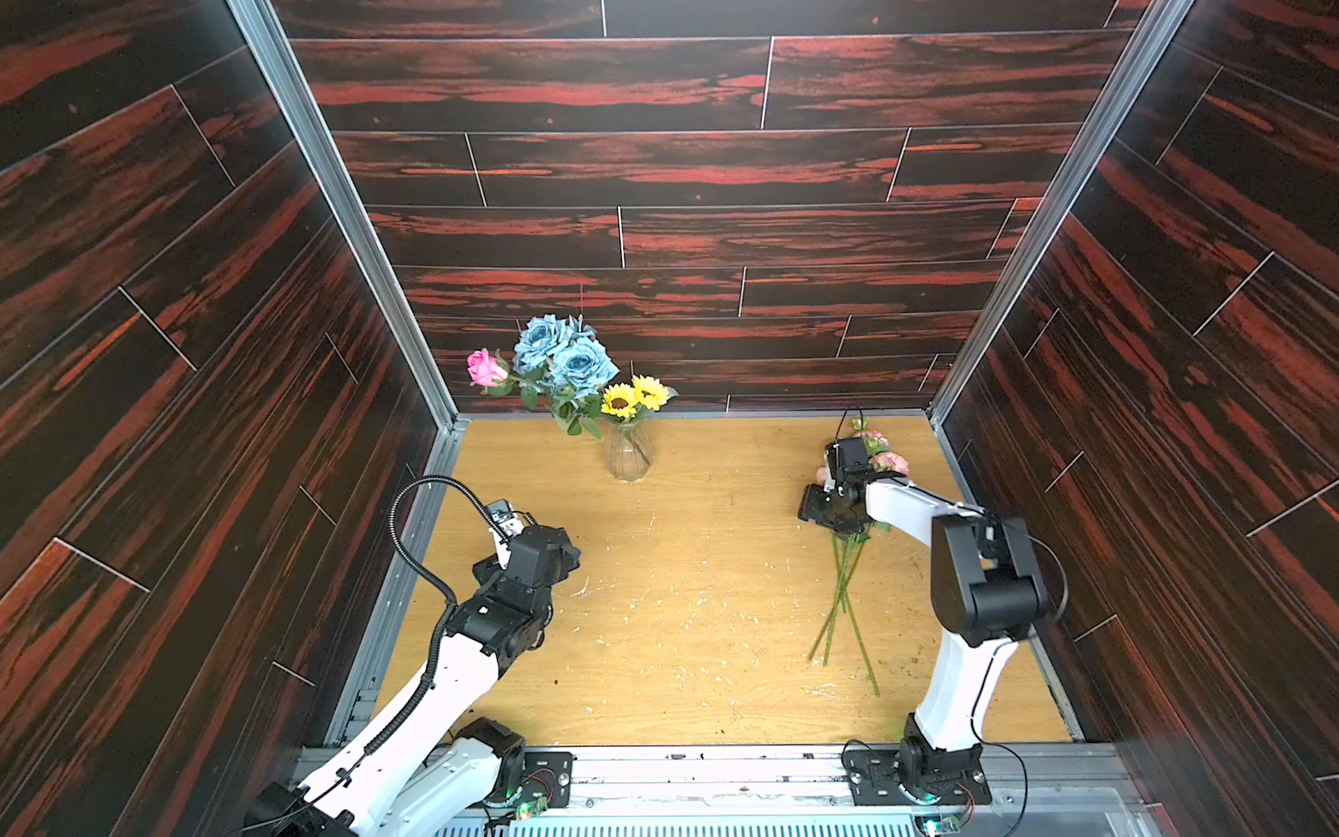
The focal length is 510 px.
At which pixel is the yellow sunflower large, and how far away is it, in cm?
(618, 400), 97.4 cm
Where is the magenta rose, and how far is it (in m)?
(485, 370), 0.744 m
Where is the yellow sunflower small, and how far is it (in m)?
(651, 392), 0.960 m
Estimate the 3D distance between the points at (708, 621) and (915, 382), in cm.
74.6
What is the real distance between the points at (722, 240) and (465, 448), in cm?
72.3
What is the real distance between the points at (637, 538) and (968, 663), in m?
0.601
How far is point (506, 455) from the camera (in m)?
1.149
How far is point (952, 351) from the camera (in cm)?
112.2
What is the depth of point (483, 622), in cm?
56.0
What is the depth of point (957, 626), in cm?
53.8
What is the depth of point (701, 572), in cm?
97.0
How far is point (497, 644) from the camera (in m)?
0.541
